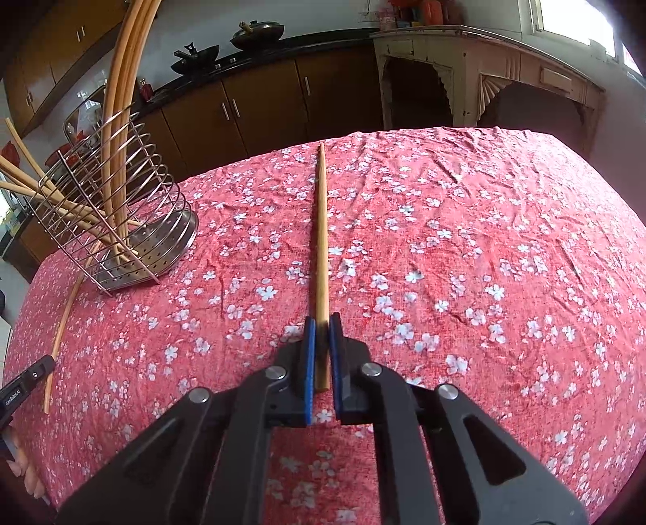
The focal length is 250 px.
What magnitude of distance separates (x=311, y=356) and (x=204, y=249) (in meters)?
0.146

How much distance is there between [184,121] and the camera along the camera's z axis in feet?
3.373

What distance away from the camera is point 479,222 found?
0.164 m

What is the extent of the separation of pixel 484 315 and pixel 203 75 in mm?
1569

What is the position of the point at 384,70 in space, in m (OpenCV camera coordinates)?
(0.293, -0.911, 0.882)

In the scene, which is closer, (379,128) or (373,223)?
(373,223)

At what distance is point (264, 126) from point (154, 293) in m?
1.259

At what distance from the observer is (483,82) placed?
38.9 cm

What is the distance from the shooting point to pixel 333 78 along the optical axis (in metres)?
1.004

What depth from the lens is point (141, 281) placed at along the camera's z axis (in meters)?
0.175

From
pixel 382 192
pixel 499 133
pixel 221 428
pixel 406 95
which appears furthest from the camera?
pixel 406 95

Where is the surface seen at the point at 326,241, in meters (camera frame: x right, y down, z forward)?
(0.003, -0.015, 0.170)

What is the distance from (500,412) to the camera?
0.266 ft

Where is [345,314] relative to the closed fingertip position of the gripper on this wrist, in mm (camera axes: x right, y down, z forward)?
(12, -8, 6)

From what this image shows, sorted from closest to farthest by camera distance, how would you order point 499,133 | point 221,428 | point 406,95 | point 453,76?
point 221,428 → point 499,133 → point 453,76 → point 406,95

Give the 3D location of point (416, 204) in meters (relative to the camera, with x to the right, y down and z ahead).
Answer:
(0.076, -0.047, 0.186)

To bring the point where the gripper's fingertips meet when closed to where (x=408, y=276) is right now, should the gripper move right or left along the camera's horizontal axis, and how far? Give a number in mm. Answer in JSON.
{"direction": "right", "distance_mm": 51}

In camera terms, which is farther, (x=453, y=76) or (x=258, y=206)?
(x=453, y=76)

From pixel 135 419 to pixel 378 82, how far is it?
1.464 metres

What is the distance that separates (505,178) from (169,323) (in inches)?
13.02

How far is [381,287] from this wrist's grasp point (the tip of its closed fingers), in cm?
4.2

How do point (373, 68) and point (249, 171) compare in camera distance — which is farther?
point (373, 68)

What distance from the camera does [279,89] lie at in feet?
3.332

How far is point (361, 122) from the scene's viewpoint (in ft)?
3.986

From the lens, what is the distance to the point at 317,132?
1.236 meters

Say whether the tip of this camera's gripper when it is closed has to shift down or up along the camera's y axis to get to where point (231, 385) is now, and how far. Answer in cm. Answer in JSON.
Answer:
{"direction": "down", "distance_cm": 3.0}

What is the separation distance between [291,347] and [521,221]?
0.659 feet
